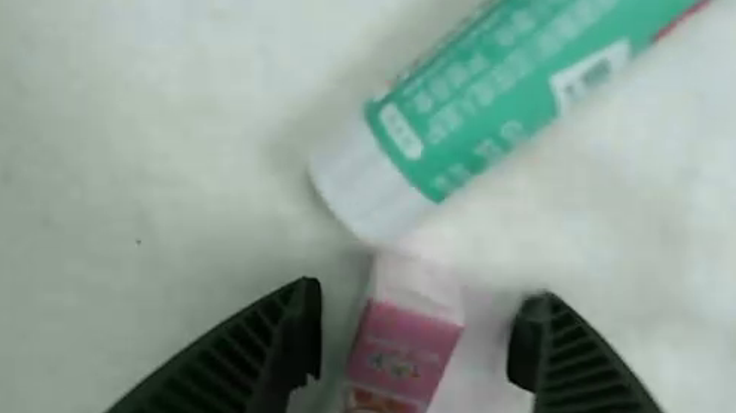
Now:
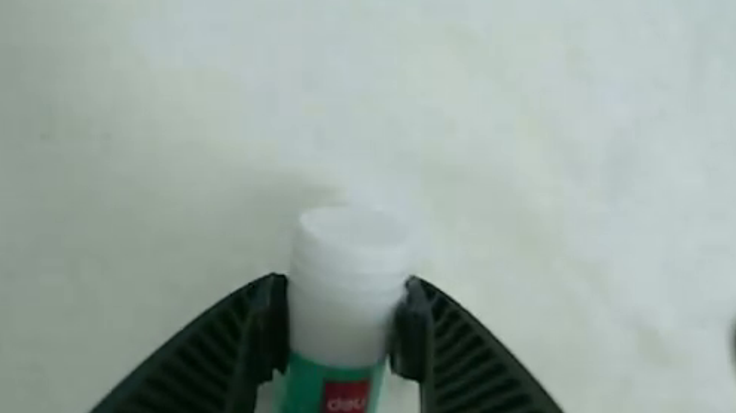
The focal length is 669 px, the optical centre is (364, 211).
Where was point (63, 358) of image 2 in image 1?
[195, 190]
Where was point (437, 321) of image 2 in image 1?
on the gripper
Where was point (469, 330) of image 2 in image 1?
on the gripper
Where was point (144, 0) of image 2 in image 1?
out of view
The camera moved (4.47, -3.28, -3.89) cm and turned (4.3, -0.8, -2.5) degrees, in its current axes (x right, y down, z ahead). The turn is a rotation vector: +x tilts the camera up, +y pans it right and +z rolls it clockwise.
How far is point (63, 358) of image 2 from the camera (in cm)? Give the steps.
Same point in image 1: (195, 190)
Lens distortion: small
Corrected for the turn = (195, 190) rotated by (-4.3, 0.8, 2.5) degrees = (205, 233)
Disparity in x = 205 - 63 = 142 px
Pixels from centre = 205 - 364 = -159 px
Depth = (focal length × move right - pixels from centre × move ahead) / disparity = (669 × 4.47 - (-159) × (-3.89)) / 142 = (2990.43 - 618.51) / 142 = 2371.92 / 142 = 16.7 cm
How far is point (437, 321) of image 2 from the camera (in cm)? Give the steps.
Same point in image 1: it moves with the camera, so can't triangulate
Depth by eye ≈ 11.9 cm
